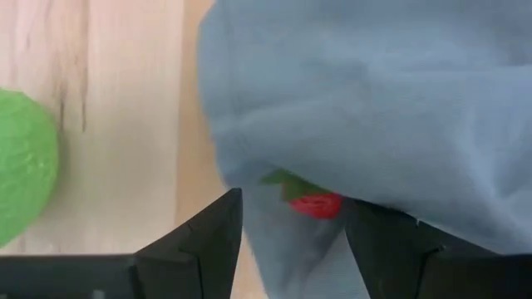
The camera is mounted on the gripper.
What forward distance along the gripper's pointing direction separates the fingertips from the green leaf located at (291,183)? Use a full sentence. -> The approach depth from the fingertips to the green leaf located at (291,183) is about 11 millimetres.
